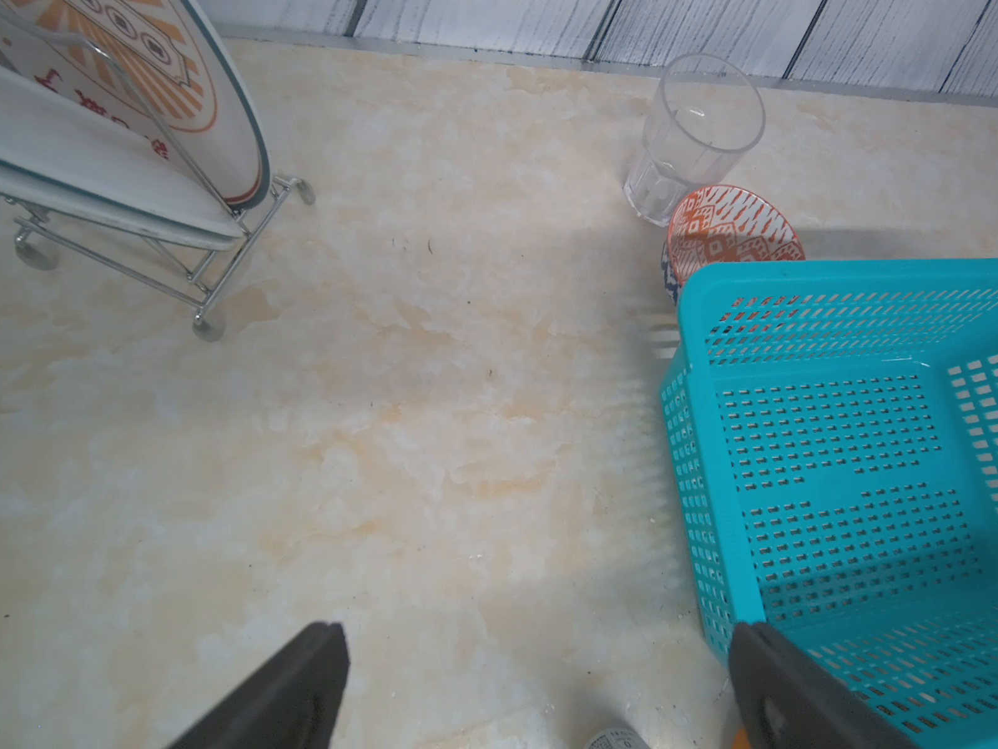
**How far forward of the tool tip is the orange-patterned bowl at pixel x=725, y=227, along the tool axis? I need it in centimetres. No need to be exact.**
29 centimetres

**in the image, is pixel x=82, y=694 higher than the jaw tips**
no

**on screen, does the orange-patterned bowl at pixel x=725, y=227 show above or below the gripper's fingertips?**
above

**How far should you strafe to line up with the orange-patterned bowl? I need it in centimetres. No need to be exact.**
16 centimetres right

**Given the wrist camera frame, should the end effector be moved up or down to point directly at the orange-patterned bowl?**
up

